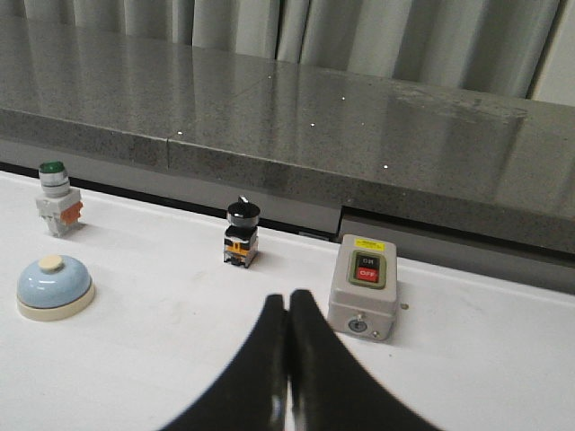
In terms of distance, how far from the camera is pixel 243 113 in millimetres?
668

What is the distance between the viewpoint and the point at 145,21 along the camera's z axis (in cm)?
114.9

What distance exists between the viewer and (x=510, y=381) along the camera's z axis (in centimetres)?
38.7

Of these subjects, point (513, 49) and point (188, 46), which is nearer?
point (513, 49)

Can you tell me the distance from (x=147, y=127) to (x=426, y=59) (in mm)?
761

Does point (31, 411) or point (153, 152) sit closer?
point (31, 411)

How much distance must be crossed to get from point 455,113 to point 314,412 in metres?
0.838

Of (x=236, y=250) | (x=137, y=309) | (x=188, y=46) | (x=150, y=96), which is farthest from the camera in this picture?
(x=188, y=46)

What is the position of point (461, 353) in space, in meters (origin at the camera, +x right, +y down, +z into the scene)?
(0.162, 0.136, 0.410)

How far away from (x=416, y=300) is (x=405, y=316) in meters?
0.033

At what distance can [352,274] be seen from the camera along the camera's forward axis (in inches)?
16.14

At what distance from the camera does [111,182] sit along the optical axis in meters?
0.593

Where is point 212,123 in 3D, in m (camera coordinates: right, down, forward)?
(-0.099, -0.112, 0.608)

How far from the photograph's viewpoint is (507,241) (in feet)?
1.693

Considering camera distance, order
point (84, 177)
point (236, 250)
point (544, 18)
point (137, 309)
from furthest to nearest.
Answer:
point (544, 18) → point (84, 177) → point (236, 250) → point (137, 309)

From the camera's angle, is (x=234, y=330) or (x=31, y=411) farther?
(x=234, y=330)

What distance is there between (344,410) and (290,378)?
0.088 ft

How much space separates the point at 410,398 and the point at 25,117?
546 mm

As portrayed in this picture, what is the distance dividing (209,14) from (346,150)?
69.2cm

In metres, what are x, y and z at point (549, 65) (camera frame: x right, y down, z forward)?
(0.572, -0.303, 0.965)

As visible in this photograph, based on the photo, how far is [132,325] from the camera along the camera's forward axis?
395mm

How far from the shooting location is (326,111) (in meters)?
0.729

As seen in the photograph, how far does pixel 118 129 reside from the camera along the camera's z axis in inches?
21.49
